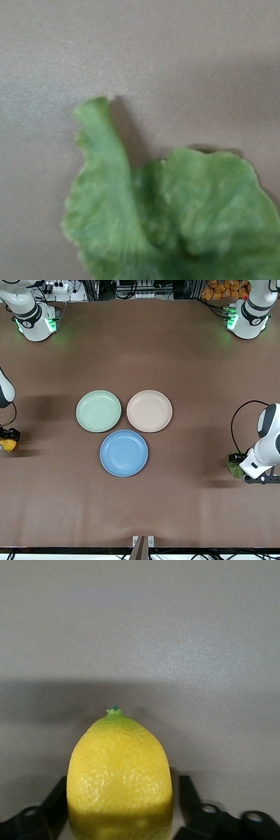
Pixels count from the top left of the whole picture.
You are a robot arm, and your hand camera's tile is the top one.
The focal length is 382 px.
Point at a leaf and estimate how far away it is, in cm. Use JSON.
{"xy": [179, 263], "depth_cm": 19.0}
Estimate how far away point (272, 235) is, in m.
0.182
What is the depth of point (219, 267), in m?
0.189
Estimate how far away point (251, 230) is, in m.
0.182
